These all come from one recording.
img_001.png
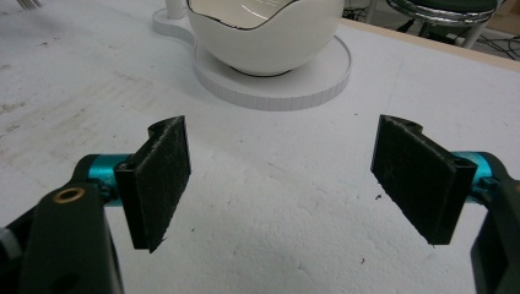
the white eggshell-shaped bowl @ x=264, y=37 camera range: 19.5 centimetres.
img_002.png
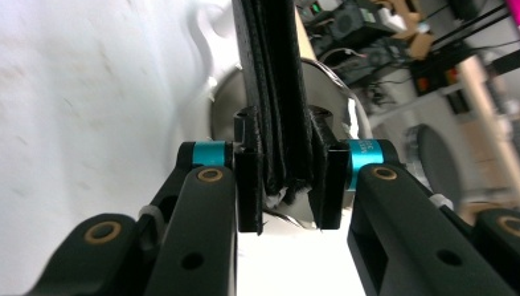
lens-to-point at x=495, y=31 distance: 215.3 centimetres.
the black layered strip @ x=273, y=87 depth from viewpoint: 8.7 centimetres.
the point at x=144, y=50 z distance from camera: 24.7 centimetres.
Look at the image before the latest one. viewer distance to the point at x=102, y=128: 21.4 centimetres.
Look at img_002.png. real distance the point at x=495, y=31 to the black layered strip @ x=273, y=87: 284.4 centimetres.
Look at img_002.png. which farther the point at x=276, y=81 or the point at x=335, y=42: The point at x=335, y=42.
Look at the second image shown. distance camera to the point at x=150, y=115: 23.2 centimetres.
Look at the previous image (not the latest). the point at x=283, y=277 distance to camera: 14.3 centimetres.
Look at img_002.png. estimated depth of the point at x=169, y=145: 23.4 centimetres.
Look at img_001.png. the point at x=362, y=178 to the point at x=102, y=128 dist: 20.5 centimetres.
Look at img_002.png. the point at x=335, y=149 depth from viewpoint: 8.7 centimetres.
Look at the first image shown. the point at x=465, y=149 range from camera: 21.2 centimetres.
